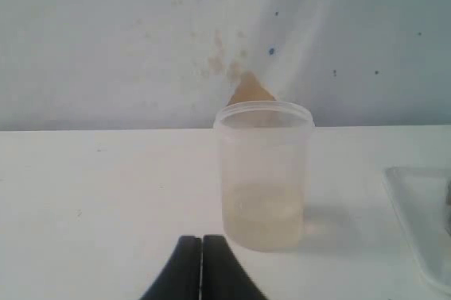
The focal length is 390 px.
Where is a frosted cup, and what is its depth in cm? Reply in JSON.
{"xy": [262, 135], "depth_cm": 35.2}
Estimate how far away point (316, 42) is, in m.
0.707
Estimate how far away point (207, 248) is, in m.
0.105
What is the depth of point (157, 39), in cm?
72.2
